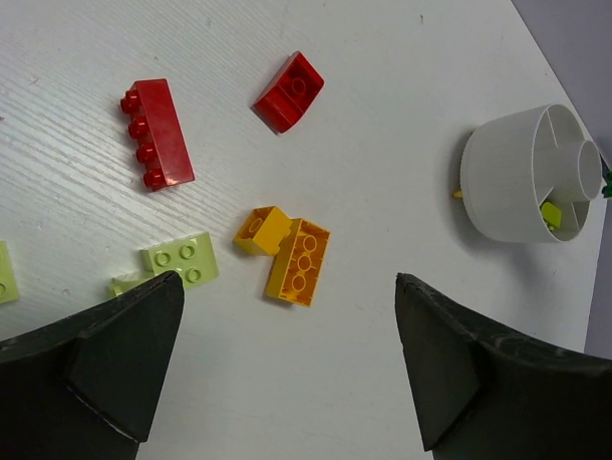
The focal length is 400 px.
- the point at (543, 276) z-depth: 0.594 metres
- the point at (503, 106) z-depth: 0.535 metres
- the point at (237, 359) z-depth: 0.295 metres
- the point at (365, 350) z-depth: 0.373 metres
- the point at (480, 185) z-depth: 0.420 metres
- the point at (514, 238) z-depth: 0.436 metres
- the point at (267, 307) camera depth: 0.311 metres
